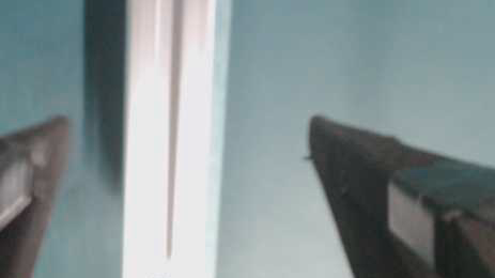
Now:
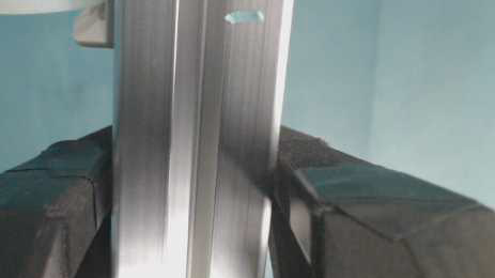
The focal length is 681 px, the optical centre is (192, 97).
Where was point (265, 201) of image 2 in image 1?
moved
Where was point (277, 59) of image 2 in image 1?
moved
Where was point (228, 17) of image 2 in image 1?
moved
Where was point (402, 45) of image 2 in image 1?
out of view
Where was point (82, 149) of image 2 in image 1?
on the gripper
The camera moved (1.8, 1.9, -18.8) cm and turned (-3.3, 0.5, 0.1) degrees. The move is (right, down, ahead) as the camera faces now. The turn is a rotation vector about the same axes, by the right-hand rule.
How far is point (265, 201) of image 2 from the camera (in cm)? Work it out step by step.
Match in image 1: it moved, so can't triangulate
Depth by eye: about 12.6 cm
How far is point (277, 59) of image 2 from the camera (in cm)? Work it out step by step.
Match in image 1: it moved, so can't triangulate
Depth by eye: about 12.0 cm
